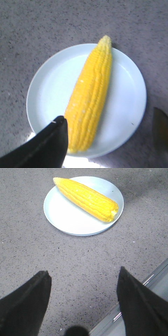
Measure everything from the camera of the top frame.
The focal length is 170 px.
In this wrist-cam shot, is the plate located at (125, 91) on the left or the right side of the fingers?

Right

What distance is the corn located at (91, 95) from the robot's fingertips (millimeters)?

121 millimeters

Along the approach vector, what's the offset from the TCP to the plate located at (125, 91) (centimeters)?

15.6 centimeters

